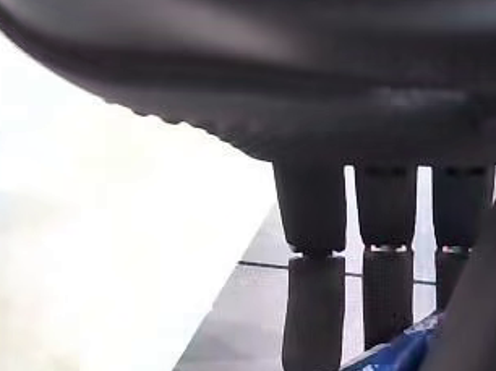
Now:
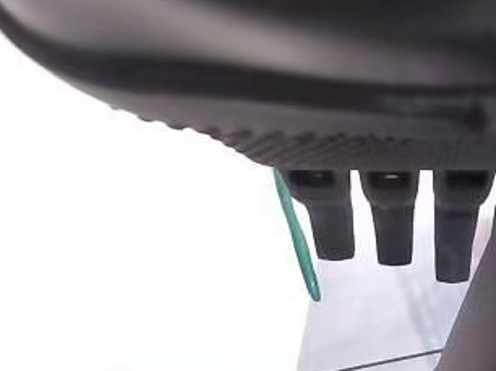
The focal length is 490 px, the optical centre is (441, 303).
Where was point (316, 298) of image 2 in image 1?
moved
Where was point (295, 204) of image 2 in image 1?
moved
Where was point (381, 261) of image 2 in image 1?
moved
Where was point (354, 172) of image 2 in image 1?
on the gripper
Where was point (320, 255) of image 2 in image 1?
moved
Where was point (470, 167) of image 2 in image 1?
on the gripper
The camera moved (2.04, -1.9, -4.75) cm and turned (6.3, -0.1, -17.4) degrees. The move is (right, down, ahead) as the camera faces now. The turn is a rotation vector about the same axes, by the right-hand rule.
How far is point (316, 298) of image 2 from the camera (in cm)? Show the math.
In image 1: it moved, so can't triangulate
Estimated depth ≈ 5.3 cm
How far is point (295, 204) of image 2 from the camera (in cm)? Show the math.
In image 1: it moved, so can't triangulate
Estimated depth ≈ 5.1 cm
